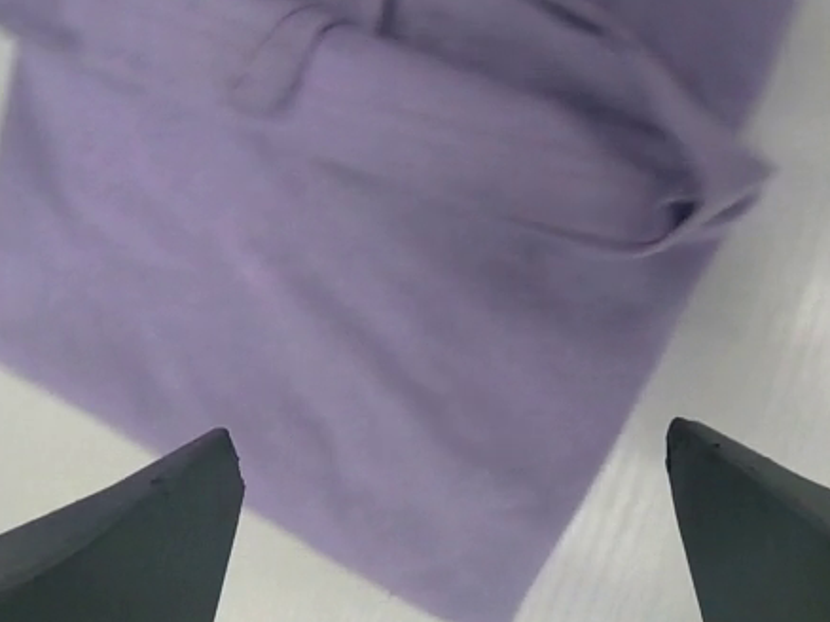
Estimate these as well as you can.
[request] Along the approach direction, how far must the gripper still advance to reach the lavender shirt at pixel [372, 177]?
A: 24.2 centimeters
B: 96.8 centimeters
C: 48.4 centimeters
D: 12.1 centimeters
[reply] D: 12.1 centimeters
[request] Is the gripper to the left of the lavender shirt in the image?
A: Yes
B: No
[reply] B: No
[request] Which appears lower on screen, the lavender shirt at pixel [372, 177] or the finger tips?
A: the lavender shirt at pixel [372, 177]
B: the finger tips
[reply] B: the finger tips
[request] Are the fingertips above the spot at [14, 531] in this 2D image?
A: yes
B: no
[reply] A: yes
